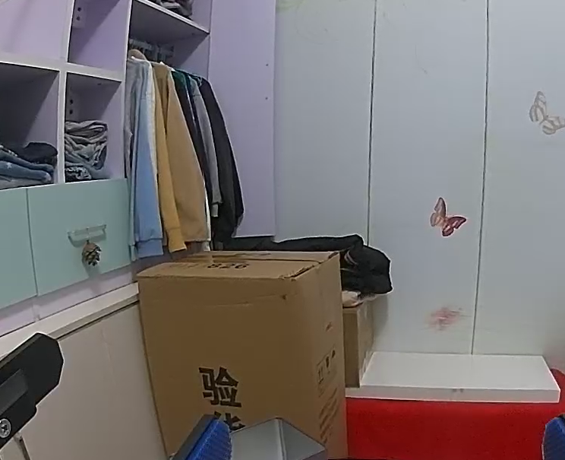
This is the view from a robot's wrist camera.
The distance between the lens and point (33, 117) is 1060 millimetres.
Along the camera's viewing axis, point (472, 245) is 1524 millimetres out.
Measured from the camera, the closer of point (189, 268) and point (76, 367) is point (76, 367).
Of the pair point (270, 68) and point (249, 304), the one farther out is point (270, 68).
